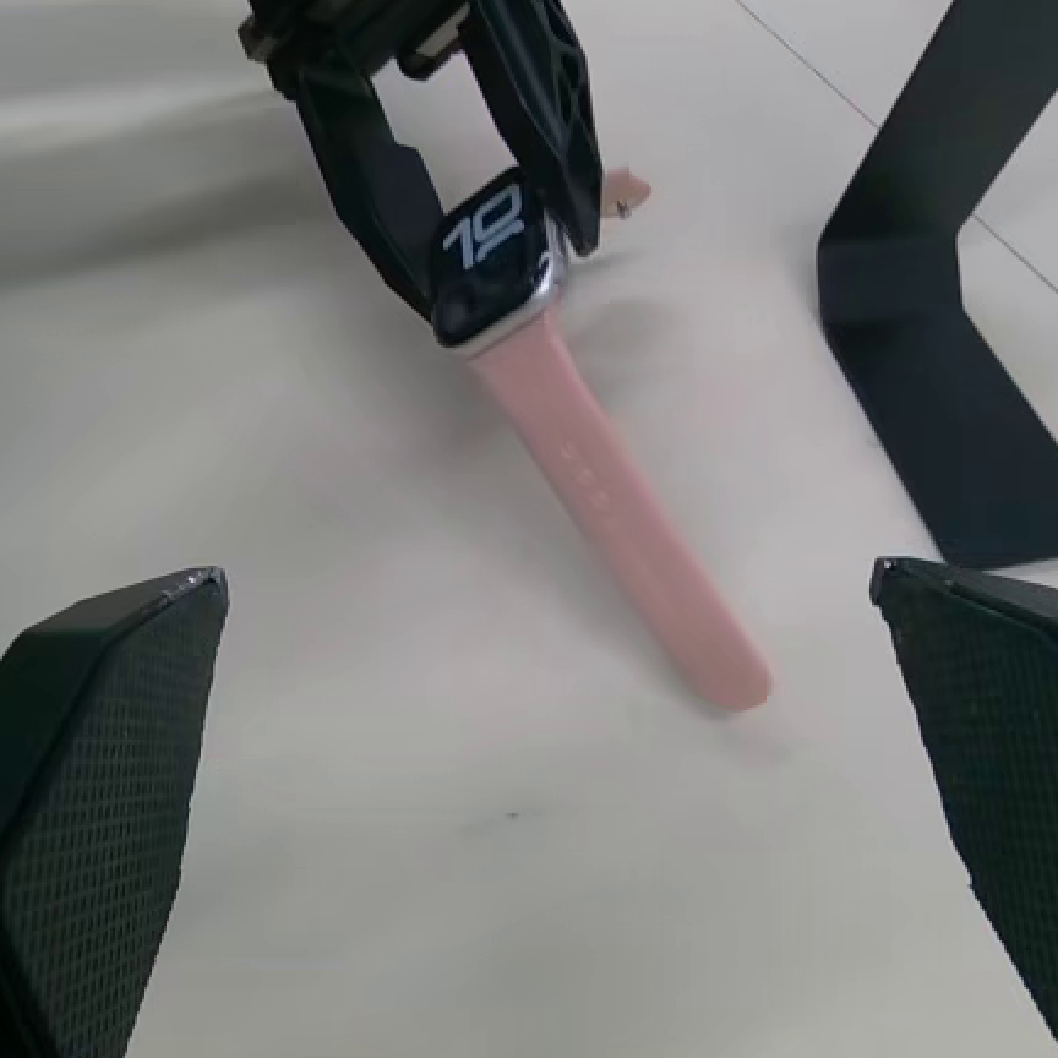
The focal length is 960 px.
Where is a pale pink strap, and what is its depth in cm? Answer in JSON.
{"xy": [527, 371], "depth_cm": 19.4}
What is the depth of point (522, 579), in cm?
23.6
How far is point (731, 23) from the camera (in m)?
0.409
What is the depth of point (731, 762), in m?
0.213
